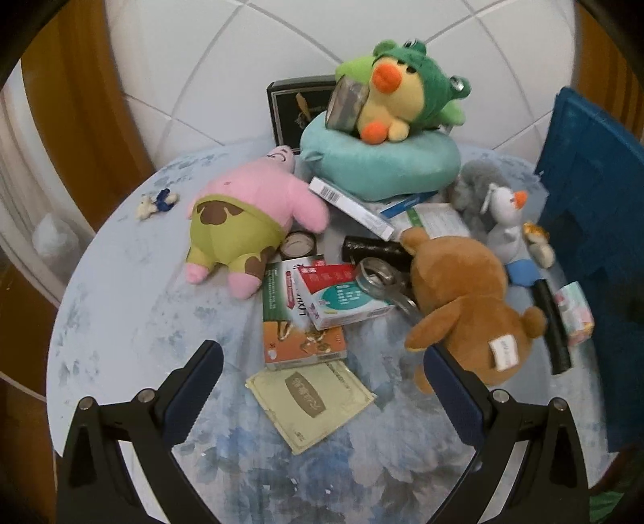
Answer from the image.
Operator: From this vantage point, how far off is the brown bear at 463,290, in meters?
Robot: 0.191 meters.
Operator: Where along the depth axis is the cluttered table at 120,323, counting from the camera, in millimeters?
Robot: 299 millimeters.
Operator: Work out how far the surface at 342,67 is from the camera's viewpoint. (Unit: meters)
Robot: 0.315 meters.
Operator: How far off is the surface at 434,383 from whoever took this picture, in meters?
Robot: 0.091 meters.
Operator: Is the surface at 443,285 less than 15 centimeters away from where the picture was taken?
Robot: No.
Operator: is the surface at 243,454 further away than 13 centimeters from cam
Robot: Yes.
